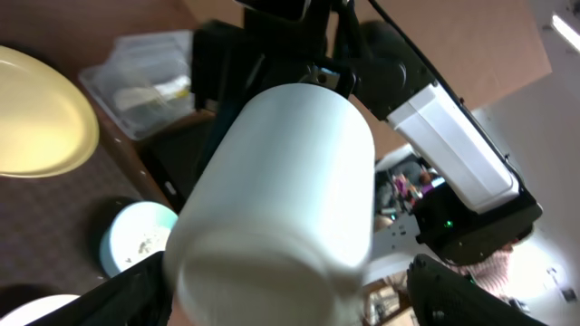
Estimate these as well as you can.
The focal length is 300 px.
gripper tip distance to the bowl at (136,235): 39 centimetres
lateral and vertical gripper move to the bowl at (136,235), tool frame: left by 22 centimetres / down by 20 centimetres
